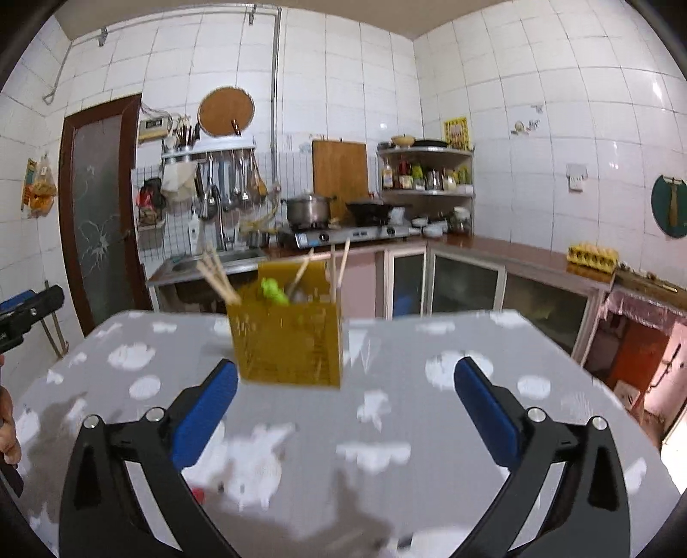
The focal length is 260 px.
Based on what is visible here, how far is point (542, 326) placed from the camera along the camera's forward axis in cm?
99.7

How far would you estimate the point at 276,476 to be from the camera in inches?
8.18

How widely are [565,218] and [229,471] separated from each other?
1.846 metres

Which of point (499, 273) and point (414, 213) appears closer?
point (499, 273)

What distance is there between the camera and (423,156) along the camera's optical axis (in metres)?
1.816

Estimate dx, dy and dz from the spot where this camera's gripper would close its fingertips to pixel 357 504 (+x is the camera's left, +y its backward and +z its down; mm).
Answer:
(-10, -49, 167)

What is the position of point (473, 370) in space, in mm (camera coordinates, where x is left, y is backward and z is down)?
(-49, -89, 34)

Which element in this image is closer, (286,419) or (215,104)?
(286,419)

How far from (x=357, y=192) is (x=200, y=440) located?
76.16 inches

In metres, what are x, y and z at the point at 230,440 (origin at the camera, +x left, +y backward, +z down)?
(0.133, -0.248, 0.185)

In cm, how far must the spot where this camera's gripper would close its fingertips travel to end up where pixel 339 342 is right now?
21.9

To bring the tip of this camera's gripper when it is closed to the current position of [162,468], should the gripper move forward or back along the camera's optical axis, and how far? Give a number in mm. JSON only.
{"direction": "back", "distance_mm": 88}

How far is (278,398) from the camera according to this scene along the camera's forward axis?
1.073ft

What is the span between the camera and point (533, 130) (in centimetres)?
117.5

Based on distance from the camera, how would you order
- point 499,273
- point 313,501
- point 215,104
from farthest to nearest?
point 215,104 > point 499,273 > point 313,501

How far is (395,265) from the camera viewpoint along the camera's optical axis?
148.4 cm

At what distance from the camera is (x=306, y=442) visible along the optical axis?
0.256 meters

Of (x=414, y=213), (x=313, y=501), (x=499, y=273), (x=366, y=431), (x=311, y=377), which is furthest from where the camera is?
(x=414, y=213)

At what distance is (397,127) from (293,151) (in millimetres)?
940

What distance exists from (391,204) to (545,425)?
1.573 m

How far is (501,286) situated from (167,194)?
5.974 ft

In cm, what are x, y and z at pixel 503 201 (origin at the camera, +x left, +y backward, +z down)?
(-111.0, -154.7, -56.1)

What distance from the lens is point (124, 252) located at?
1.232 metres

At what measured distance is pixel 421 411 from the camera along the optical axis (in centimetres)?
29.4

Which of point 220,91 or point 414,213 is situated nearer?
point 220,91

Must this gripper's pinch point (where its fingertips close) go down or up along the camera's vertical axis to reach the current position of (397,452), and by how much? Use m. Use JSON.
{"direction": "down", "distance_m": 0.146}

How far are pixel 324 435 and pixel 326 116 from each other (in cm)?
192.0
